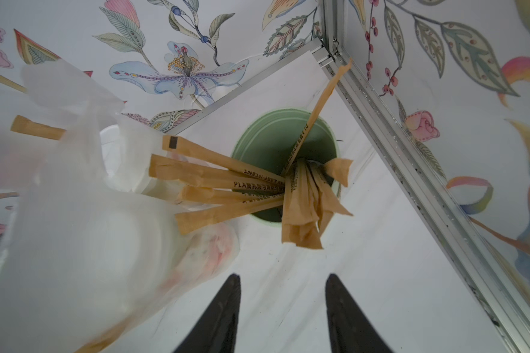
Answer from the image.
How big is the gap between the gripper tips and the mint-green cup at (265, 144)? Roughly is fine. About 6 in
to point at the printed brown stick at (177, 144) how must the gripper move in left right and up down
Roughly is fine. 3 in left and 1 in up
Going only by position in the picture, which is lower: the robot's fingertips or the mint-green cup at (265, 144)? The robot's fingertips
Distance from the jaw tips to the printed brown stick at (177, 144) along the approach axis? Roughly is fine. About 3 in
